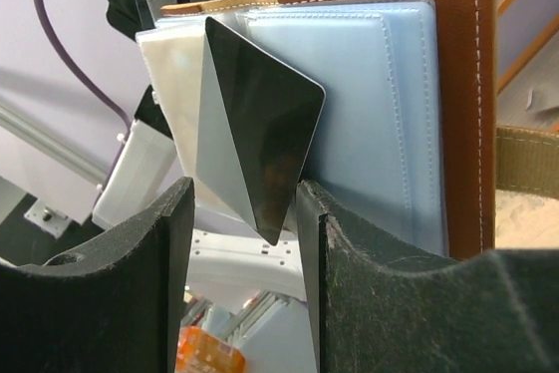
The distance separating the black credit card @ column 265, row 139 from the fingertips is 2 cm.
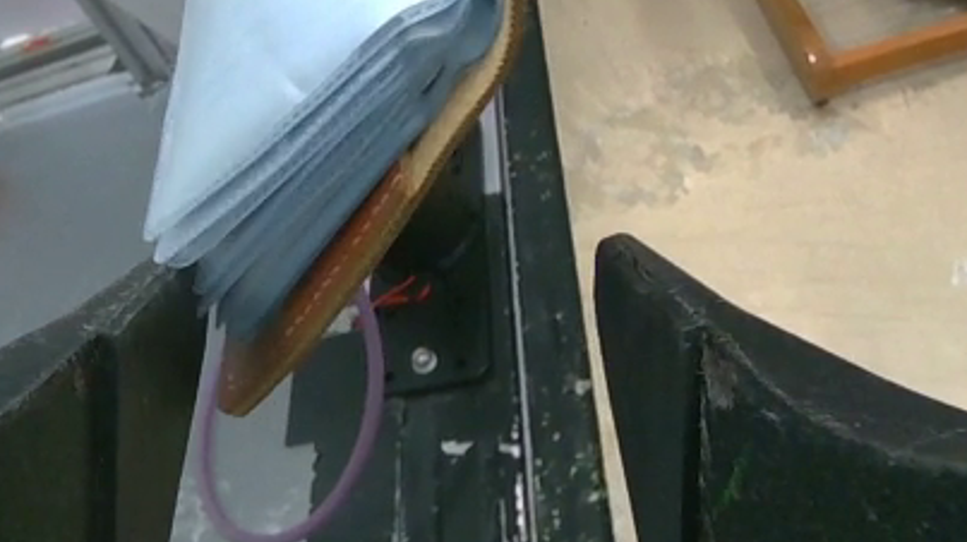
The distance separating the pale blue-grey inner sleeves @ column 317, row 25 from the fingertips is 4 cm.
